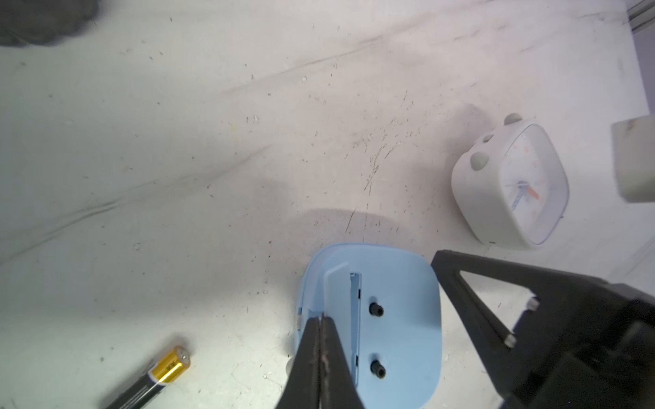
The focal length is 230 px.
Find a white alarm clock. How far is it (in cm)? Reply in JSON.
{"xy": [490, 176], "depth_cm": 17.4}
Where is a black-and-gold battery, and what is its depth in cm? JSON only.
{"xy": [174, 364], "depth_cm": 12.8}
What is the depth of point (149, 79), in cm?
15.9
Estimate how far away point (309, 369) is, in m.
0.067
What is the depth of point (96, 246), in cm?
13.6
